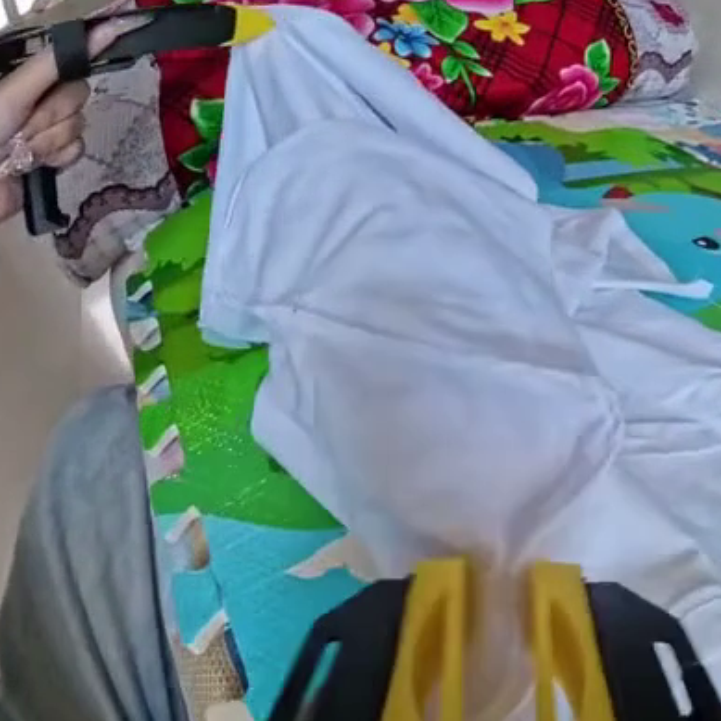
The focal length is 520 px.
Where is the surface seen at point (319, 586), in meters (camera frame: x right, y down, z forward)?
(-0.019, 0.085, 0.191)

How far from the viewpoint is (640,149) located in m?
0.529

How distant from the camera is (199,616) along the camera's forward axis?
20.1cm

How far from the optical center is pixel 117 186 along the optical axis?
1.693ft

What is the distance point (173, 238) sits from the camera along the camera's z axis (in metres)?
0.502

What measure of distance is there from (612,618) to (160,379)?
1.055ft

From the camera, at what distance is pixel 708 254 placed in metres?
0.342

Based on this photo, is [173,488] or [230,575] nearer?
[230,575]

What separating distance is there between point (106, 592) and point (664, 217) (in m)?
0.515

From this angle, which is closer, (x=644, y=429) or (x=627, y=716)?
(x=627, y=716)

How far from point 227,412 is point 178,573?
98mm

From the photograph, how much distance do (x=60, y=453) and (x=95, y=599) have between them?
0.113m

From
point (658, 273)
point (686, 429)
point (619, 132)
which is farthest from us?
point (619, 132)

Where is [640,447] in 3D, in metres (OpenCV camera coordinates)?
(0.119, 0.031, 0.201)

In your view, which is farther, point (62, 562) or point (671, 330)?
point (62, 562)

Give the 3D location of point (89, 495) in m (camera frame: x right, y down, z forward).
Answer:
(-0.202, 0.082, 0.362)

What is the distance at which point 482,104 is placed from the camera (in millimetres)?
591

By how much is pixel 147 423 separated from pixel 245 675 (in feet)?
0.600

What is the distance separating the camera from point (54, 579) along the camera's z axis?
32.9 cm

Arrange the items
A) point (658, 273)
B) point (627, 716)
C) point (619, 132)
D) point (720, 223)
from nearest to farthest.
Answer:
point (627, 716), point (658, 273), point (720, 223), point (619, 132)

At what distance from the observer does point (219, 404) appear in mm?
302

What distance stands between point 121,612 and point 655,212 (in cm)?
52.0

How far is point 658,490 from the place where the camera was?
183 mm
